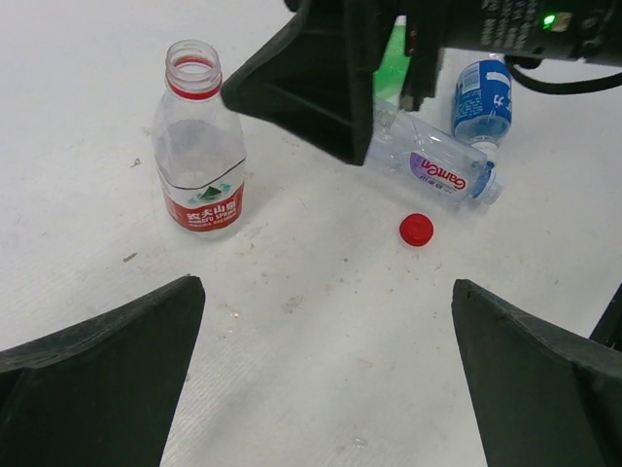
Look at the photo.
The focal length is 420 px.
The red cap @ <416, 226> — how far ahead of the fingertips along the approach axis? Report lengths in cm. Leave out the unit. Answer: 19
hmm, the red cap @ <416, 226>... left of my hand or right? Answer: right
